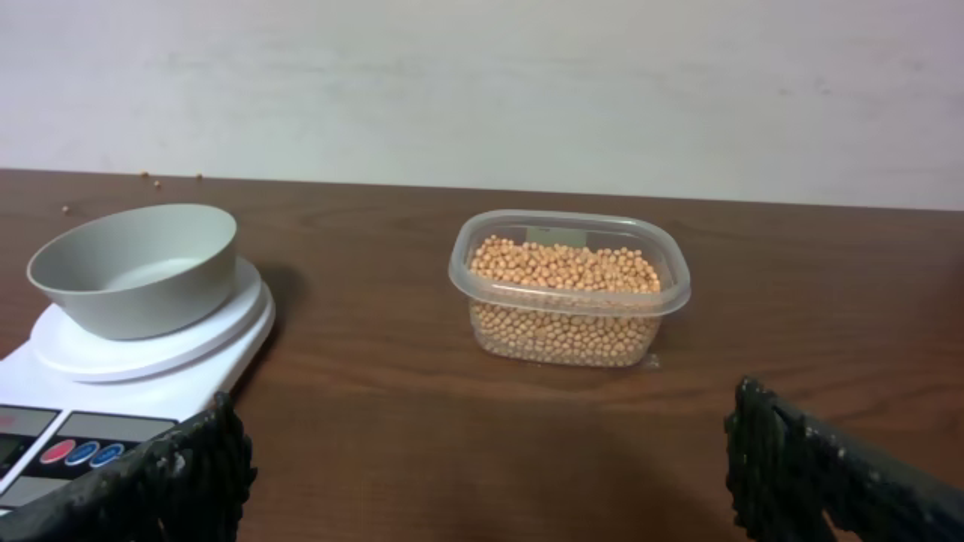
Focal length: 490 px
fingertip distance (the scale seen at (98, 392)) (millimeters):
305
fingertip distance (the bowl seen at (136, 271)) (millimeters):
373
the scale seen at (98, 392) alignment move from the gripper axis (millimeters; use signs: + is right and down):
-230, 119
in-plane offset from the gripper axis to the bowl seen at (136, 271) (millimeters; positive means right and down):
-258, 82
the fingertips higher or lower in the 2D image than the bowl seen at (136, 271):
lower
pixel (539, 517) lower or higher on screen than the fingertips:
lower
